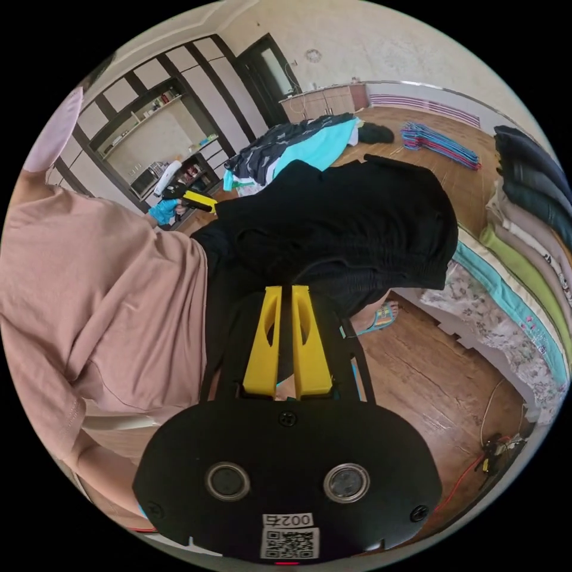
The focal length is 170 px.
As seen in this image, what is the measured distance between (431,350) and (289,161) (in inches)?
46.20

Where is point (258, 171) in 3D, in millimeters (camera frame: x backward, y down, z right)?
(-755, -633, -162)

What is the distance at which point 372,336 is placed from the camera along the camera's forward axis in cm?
84.6

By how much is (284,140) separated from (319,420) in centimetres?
116.5

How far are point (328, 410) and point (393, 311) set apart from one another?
0.96 meters

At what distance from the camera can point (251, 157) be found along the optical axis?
774mm

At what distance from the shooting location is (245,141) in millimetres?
2621

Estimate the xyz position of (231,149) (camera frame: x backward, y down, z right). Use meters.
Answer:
(-2.595, -2.890, -1.190)

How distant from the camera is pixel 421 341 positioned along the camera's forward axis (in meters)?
0.71

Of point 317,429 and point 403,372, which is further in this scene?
point 403,372

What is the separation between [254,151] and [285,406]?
1.12m

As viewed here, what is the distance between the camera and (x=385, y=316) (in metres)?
0.81

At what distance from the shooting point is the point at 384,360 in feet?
2.50

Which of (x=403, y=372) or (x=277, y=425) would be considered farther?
(x=403, y=372)

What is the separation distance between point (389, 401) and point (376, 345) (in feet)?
1.04

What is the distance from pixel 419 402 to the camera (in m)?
0.58

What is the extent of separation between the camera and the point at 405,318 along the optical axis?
2.639ft

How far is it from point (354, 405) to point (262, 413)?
3.1cm

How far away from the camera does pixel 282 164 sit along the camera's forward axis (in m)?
0.61

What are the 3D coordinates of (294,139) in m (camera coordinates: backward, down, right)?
(-0.711, -0.844, 0.027)

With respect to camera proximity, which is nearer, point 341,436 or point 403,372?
point 341,436
